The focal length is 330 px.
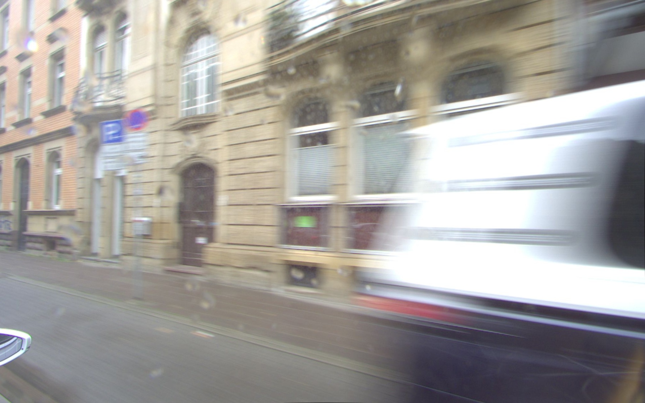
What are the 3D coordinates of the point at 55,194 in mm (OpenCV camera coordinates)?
(-9872, -456, 12170)

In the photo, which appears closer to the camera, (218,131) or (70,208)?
(218,131)

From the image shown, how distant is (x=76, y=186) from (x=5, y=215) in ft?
21.0

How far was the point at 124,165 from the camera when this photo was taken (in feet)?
19.9

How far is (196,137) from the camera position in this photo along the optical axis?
25.9 ft

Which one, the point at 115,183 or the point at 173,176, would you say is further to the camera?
the point at 115,183

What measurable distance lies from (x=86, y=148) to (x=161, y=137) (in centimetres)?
396

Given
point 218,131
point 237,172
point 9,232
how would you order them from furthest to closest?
point 9,232, point 218,131, point 237,172

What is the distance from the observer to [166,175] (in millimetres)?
8451

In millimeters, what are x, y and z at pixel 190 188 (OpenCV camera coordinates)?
(-3507, -488, 8725)

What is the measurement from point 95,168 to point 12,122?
286 inches

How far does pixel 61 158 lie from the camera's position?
39.3ft

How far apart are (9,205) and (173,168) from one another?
10.9 metres

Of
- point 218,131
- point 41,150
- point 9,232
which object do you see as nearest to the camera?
point 218,131

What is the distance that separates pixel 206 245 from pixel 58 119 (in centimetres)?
844

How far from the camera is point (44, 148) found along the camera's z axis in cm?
1222

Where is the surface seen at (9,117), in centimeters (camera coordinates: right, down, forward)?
(-1355, -376, 1426)

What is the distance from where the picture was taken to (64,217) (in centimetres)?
1120

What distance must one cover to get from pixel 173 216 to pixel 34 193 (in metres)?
8.34

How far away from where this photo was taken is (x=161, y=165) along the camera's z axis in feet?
27.6

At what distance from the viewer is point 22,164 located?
13616mm

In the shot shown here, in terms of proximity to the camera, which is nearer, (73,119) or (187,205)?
(187,205)

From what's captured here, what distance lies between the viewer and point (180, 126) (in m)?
8.14
